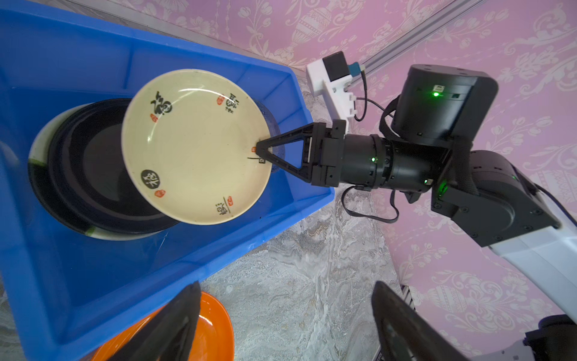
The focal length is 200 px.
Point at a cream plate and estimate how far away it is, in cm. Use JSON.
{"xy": [195, 127], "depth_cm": 22.1}
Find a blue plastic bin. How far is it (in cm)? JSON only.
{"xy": [83, 286], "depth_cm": 19.9}
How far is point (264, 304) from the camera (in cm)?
32.8
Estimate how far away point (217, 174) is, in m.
0.234
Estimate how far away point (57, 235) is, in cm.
19.7
